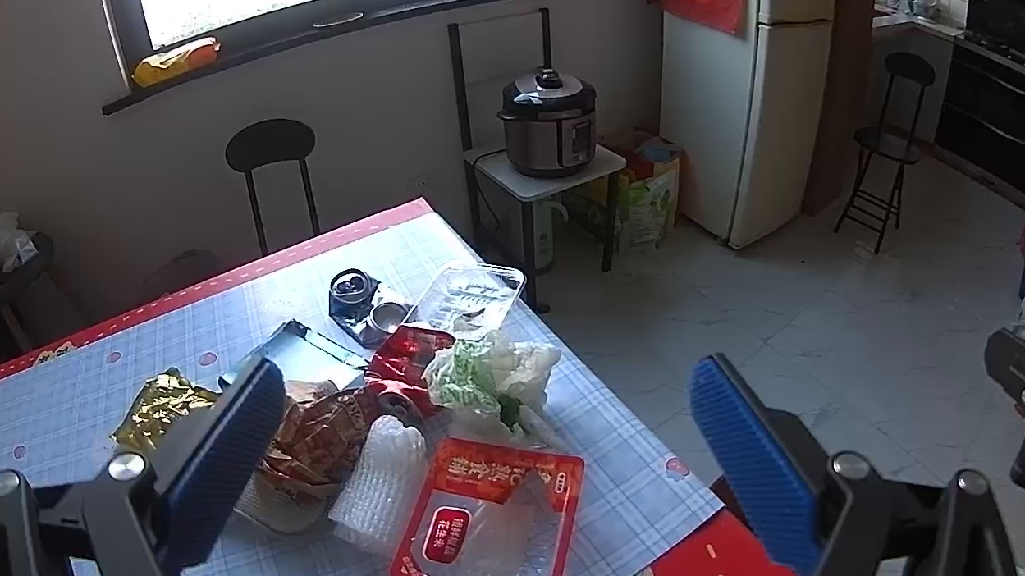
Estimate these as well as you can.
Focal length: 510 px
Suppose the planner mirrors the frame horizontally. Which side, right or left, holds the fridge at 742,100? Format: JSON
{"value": "left"}

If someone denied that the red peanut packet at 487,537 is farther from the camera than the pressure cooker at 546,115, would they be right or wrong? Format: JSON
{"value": "right"}

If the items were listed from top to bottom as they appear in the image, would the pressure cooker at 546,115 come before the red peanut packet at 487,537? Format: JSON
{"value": "yes"}

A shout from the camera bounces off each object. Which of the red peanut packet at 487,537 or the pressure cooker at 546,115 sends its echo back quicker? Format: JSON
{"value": "the red peanut packet"}

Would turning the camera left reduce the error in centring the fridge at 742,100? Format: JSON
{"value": "no"}

